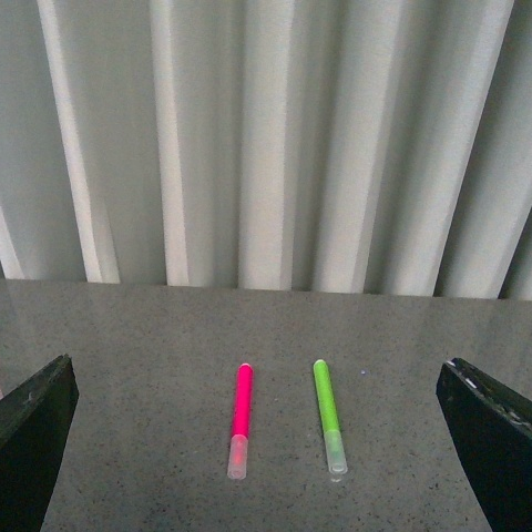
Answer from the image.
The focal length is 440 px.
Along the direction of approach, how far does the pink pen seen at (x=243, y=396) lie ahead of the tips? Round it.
24 cm
